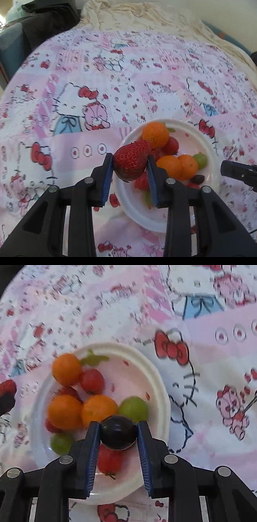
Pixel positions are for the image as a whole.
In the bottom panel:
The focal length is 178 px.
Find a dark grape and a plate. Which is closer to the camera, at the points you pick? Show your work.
Dark grape: at (117, 432), depth ~ 11.3 cm
Plate: at (155, 374), depth ~ 17.5 cm
Depths: 11.3 < 17.5
Closer to the camera: dark grape
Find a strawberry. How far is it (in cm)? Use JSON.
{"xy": [2, 388], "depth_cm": 18.9}
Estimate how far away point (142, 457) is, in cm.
9.0
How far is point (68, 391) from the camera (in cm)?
22.5
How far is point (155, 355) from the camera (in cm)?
19.3
